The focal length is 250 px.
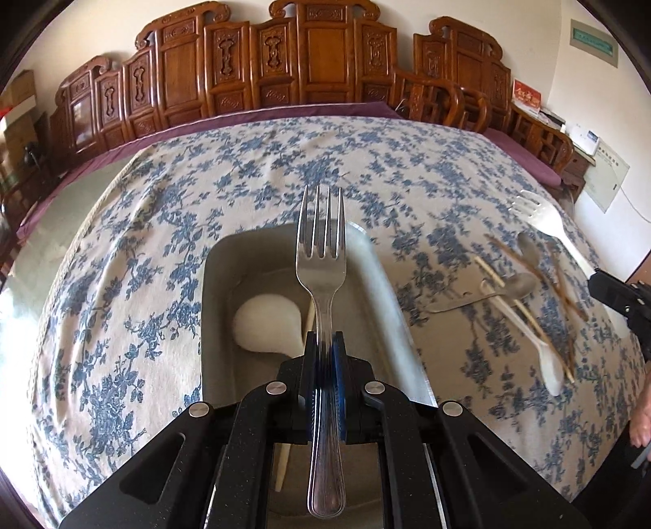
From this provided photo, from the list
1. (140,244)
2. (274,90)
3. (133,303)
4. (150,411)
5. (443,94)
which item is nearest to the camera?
(150,411)

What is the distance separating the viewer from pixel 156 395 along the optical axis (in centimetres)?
15.3

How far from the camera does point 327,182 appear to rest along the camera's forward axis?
327 millimetres

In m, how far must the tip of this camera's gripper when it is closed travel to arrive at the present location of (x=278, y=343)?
0.052

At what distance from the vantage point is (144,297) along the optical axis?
0.684 feet

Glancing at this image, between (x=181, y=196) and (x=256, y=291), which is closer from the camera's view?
(x=256, y=291)

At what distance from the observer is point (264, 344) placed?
6.62 inches

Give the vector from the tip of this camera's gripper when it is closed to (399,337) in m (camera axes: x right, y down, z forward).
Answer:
(0.047, 0.003, 0.020)

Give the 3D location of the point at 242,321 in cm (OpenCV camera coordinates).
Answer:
(-6.1, 3.3, 17.5)

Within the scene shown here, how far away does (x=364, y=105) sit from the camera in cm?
95.6

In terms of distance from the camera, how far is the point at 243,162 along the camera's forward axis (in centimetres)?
36.6

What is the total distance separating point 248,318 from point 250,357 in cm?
3.1

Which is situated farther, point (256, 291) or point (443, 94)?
point (443, 94)

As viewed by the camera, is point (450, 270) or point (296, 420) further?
point (450, 270)

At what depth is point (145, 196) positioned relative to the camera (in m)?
0.308

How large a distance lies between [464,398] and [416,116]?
3.407 feet

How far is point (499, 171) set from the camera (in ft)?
1.367

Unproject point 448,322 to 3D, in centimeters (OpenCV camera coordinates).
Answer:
(11.1, 4.0, 20.3)

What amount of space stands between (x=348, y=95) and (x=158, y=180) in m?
1.029

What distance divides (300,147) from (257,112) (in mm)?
752

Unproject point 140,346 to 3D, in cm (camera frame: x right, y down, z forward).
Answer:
(-16.9, 6.3, 17.7)

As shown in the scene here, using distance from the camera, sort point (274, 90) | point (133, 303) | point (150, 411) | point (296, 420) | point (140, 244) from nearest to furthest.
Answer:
point (296, 420), point (150, 411), point (133, 303), point (140, 244), point (274, 90)

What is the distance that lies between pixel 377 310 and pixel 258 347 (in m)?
0.091

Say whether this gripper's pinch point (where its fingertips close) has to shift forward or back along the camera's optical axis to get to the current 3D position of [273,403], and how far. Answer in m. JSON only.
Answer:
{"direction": "back", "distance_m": 0.058}

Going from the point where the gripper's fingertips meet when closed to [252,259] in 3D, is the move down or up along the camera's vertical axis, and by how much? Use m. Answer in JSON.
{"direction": "up", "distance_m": 0.050}

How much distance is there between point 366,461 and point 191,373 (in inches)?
5.80

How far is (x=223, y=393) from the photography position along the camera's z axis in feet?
0.461
